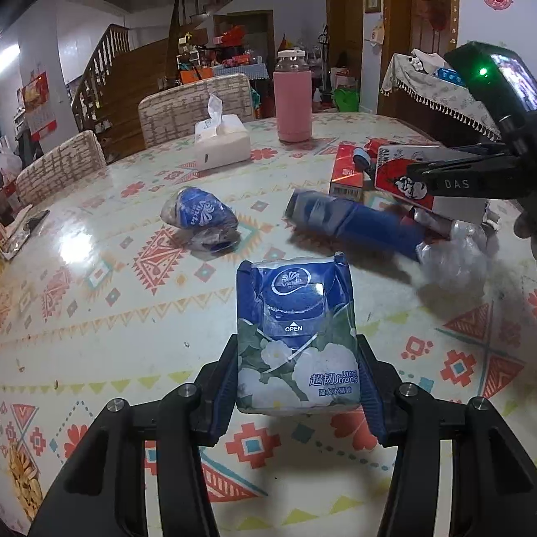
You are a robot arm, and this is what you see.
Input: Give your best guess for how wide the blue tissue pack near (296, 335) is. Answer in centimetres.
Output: Best guess: 4.9 cm.
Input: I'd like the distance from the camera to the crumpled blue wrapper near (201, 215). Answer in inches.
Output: It's about 9.8 in away.
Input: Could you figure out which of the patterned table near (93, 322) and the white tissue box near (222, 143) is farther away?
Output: The white tissue box is farther.
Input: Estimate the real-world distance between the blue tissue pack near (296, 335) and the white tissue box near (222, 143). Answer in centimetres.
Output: About 36.6 cm apart.
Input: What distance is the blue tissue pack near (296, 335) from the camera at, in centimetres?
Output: 10.1 cm.
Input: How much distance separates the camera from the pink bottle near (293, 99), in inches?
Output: The camera is 14.7 in from the pink bottle near (293, 99).
